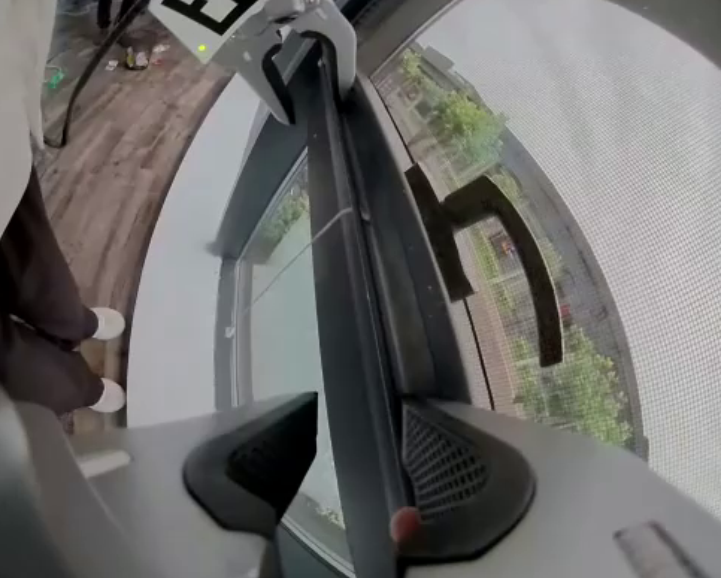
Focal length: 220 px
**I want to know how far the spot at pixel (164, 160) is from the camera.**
Roughly 938 mm.

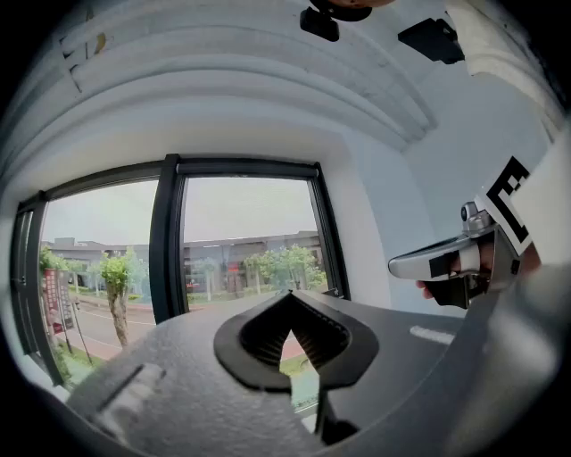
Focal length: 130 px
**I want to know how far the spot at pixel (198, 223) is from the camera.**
Roughly 593 mm.

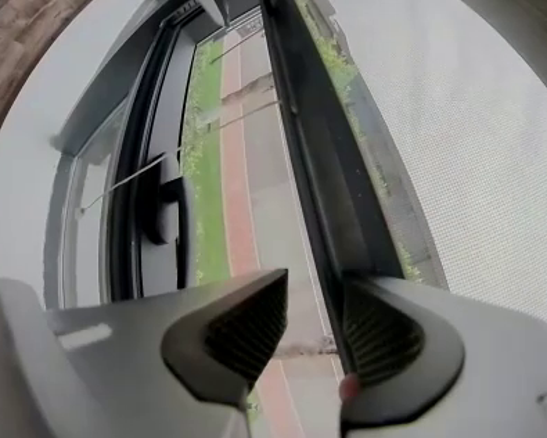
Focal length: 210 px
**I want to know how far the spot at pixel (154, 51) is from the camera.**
Roughly 302 mm.

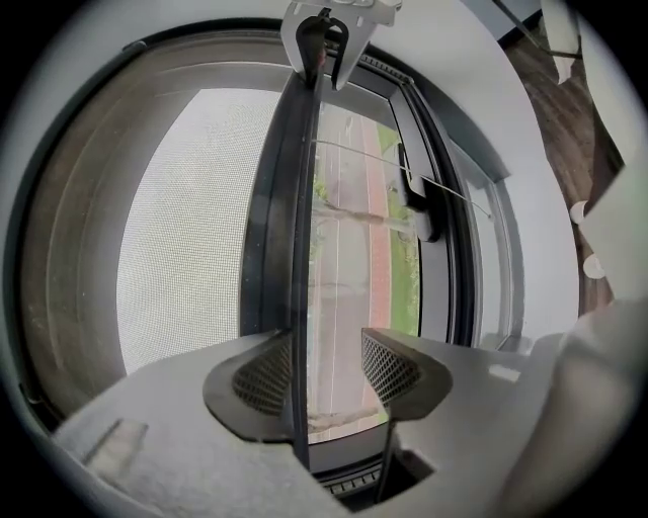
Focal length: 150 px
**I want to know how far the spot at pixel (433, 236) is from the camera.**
Roughly 210 mm.

